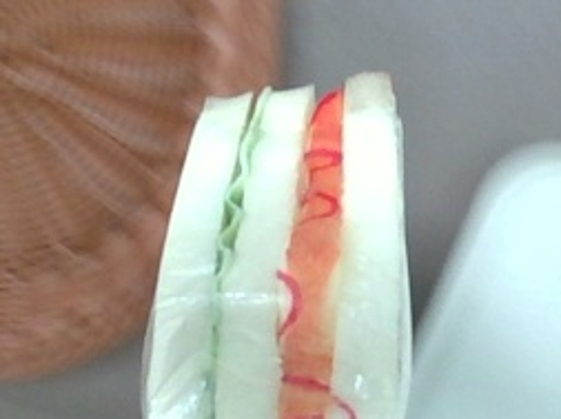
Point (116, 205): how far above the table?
1.6 centimetres
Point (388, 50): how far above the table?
0.0 centimetres
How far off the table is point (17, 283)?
1.8 centimetres
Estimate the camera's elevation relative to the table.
39.8 centimetres
